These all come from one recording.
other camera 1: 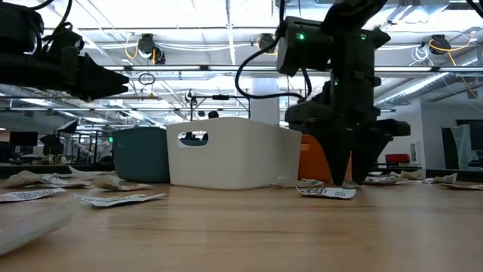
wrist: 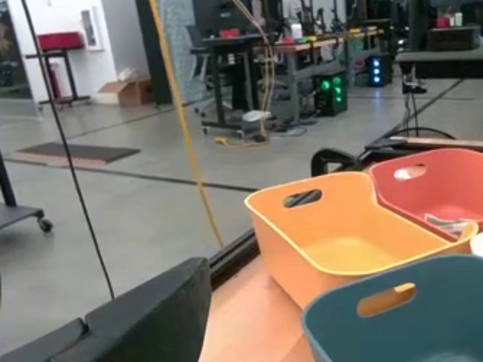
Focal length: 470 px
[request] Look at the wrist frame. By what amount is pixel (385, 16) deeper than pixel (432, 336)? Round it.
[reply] 4.1 m
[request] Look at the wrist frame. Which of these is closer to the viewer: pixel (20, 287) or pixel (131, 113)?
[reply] pixel (20, 287)
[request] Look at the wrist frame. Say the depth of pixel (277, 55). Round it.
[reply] 3.9 m
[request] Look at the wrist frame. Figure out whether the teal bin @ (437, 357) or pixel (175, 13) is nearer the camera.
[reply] the teal bin @ (437, 357)
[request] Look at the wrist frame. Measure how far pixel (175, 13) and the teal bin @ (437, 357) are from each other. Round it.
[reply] 4.2 m
